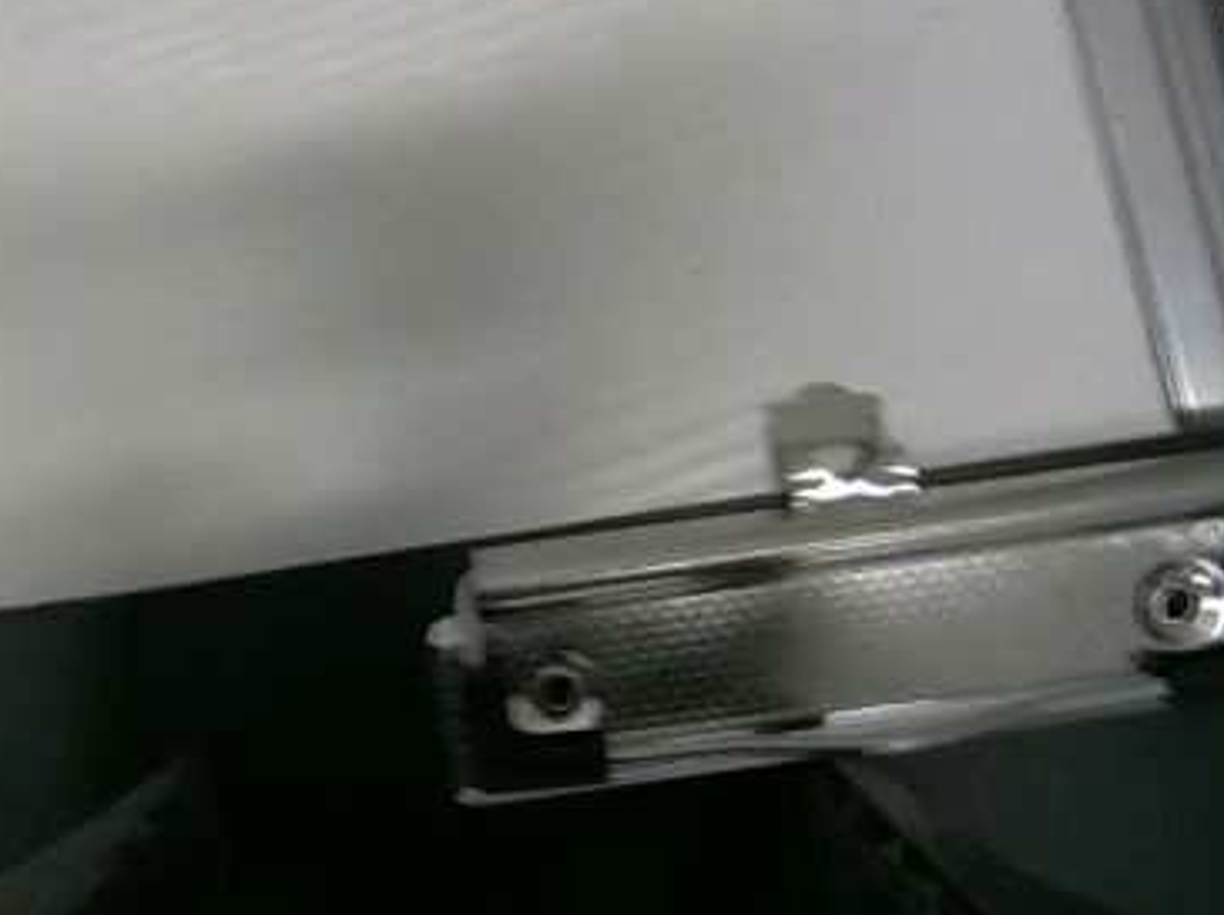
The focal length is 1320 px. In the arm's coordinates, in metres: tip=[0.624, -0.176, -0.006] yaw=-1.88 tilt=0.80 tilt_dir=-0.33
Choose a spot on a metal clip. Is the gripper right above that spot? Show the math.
Metal clip: pixel (870, 635)
Spot straight below the gripper: (511, 785)
Error right in the image ≈ 0.040 m
Error up in the image ≈ 0.017 m
Image right, in the arm's axes = (cos(yaw), sin(yaw)) = (cos(-1.88), sin(-1.88)) = (-0.304, -0.953)
Image up, in the arm's axes = (-sin(yaw), cos(yaw)) = (0.953, -0.304)
Move = error right × image right + error up × image up = 0.040 × (-0.304, -0.953) + 0.017 × (0.953, -0.304) = (0.004, -0.043) m
Goal = tip + move = (0.624, -0.176) + (0.004, -0.043) = (0.628, -0.219) m
Length of the move = √(0.004² + (-0.043)²) = 0.043 m
Lined up (within 0.02 m)? 0.043 ≥ 0.02, so no
